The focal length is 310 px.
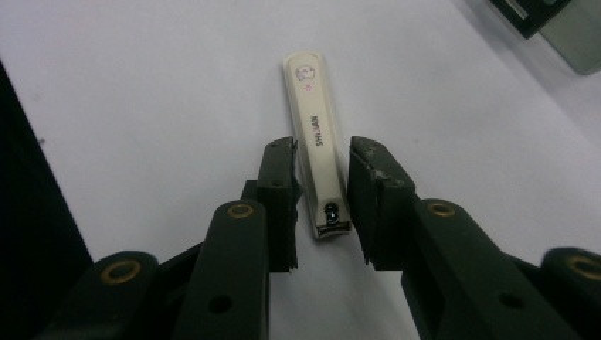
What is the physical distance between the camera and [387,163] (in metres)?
0.08

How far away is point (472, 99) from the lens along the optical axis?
0.12 meters

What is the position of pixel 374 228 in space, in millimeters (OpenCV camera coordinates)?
(19, 15, 77)

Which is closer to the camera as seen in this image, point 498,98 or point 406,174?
point 406,174

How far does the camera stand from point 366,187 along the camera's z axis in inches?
3.22

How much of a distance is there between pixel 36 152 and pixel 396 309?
148mm

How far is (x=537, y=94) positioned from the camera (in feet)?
0.39

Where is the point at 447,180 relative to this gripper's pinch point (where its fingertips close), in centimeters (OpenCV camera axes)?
(4.5, -0.3, 0.0)

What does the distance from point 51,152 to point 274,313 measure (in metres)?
0.11

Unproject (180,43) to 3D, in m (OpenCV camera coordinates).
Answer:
(-0.050, -0.053, 0.129)

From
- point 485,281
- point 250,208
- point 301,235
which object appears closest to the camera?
point 485,281

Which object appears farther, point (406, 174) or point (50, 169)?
point (50, 169)

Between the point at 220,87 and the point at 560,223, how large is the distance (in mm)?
136

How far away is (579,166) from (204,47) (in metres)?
0.15

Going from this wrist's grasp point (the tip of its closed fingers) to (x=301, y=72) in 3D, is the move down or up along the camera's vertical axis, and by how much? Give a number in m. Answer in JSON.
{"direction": "up", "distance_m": 0.043}

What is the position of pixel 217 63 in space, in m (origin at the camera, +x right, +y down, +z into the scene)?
(-0.034, -0.044, 0.126)

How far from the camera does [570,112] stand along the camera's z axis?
0.384 feet

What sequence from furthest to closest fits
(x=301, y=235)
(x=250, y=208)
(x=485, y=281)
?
(x=301, y=235) → (x=250, y=208) → (x=485, y=281)

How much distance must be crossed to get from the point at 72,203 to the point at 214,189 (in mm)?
54

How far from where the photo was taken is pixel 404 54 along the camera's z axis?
12.5cm

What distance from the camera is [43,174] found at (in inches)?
4.66

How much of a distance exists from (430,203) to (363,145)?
0.03m

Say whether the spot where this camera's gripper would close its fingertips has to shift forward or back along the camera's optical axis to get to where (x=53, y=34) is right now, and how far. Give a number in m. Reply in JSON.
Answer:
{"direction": "forward", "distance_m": 0.020}

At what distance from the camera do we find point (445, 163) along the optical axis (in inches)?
4.50

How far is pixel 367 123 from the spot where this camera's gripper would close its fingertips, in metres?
0.03

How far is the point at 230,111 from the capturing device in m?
0.12

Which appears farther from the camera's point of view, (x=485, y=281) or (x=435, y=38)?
(x=435, y=38)
